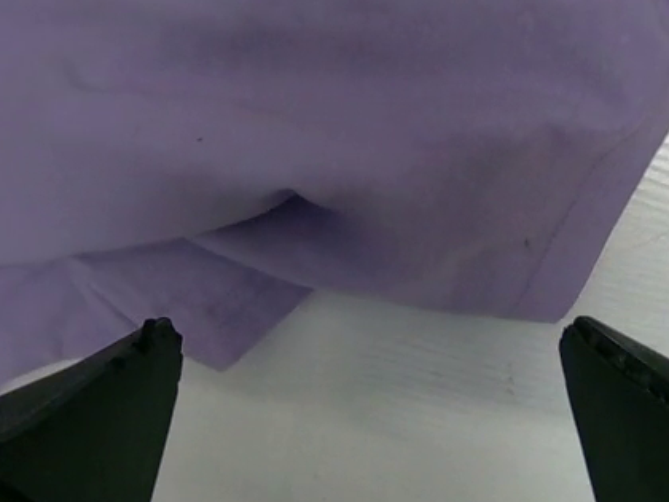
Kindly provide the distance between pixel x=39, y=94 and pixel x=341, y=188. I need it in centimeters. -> 11.7 cm
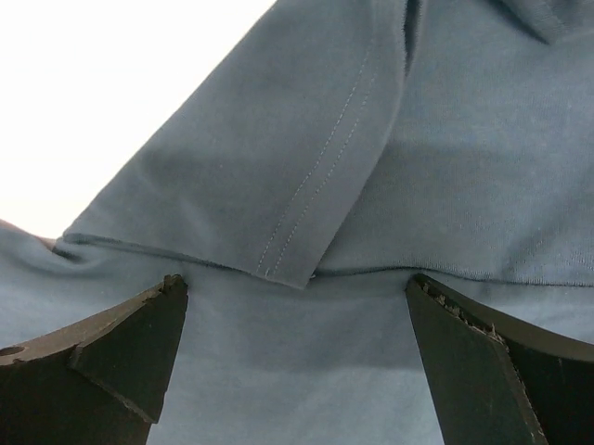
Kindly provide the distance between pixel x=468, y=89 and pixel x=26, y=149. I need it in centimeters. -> 17.3 cm
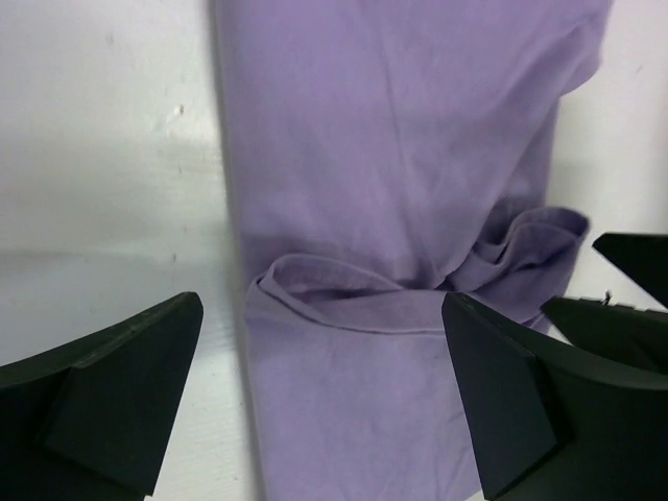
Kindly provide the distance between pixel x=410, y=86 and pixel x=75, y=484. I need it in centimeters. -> 20.9 cm
